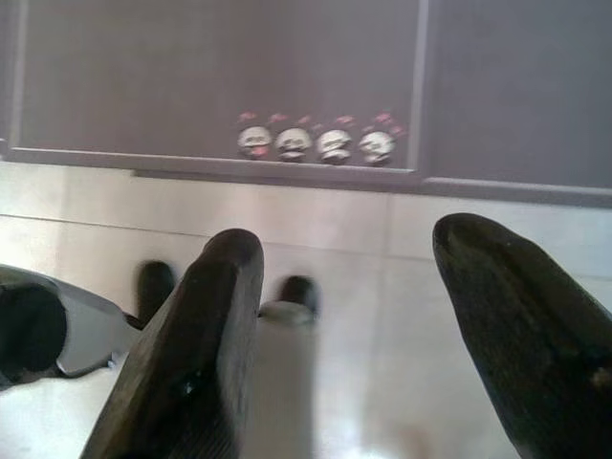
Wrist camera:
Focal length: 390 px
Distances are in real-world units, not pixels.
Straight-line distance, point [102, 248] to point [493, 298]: 0.710 meters.
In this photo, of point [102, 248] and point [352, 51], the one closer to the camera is point [352, 51].
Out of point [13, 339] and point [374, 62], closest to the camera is point [13, 339].
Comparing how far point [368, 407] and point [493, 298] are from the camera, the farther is point [368, 407].
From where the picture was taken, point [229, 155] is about 0.615 meters away.
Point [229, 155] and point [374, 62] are 0.262 meters apart.
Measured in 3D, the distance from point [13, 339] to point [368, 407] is 0.492 meters.
